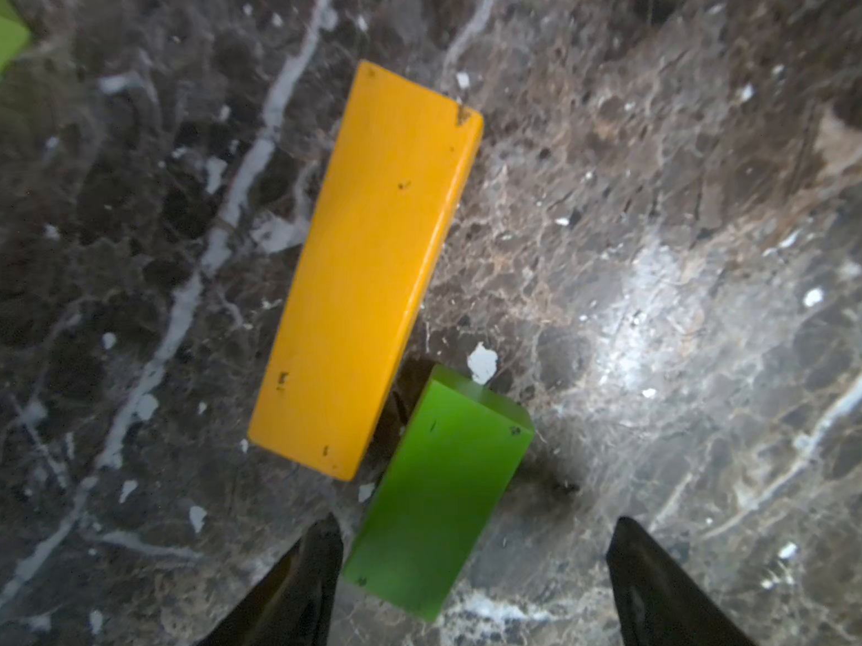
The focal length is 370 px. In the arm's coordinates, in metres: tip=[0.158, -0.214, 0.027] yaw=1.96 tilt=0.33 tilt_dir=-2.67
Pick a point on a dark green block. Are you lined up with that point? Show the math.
Dark green block: pixel (467, 435)
Going straight down, the gripper lands at: (468, 527)
Error right in the image ≈ 0.000 m
Error up in the image ≈ 0.024 m
Image right, in the arm's axes = (cos(yaw), sin(yaw)) = (cos(1.96), sin(1.96)) = (-0.379, 0.925)
Image up, in the arm's axes = (-sin(yaw), cos(yaw)) = (-0.925, -0.379)
Move = error right * image right + error up * image up = 0.000 * (-0.379, 0.925) + 0.024 * (-0.925, -0.379) = (-0.022, -0.009) m
Target = tip + move = (0.158, -0.214) + (-0.022, -0.009) = (0.136, -0.223) m
Length of the move = sqrt((-0.022)^2 + (-0.009)^2) = 0.024 m
Lined up (within 0.02 m)? 0.024 >= 0.02, so no
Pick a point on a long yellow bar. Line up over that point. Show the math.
Long yellow bar: pixel (401, 160)
Going straight down, the gripper lands at: (468, 527)
Error right in the image ≈ -0.014 m
Error up in the image ≈ 0.086 m
Image right, in the arm's axes = (cos(yaw), sin(yaw)) = (cos(1.96), sin(1.96)) = (-0.379, 0.925)
Image up, in the arm's axes = (-sin(yaw), cos(yaw)) = (-0.925, -0.379)
Move = error right * image right + error up * image up = -0.014 * (-0.379, 0.925) + 0.086 * (-0.925, -0.379) = (-0.074, -0.046) m
Target = tip + move = (0.158, -0.214) + (-0.074, -0.046) = (0.084, -0.260) m
Length of the move = sqrt((-0.074)^2 + (-0.046)^2) = 0.087 m
Lined up already (within 0.02 m)? 0.087 >= 0.02, so no
